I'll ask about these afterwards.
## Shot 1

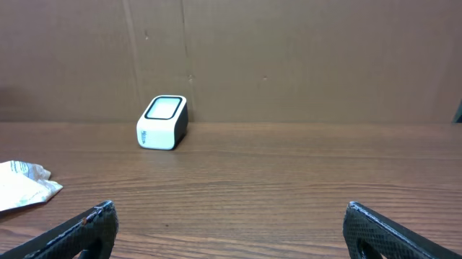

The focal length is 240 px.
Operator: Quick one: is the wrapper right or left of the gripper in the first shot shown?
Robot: Left.
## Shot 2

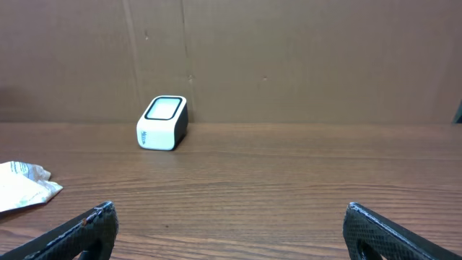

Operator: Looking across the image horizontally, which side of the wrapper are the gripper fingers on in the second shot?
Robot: Right.
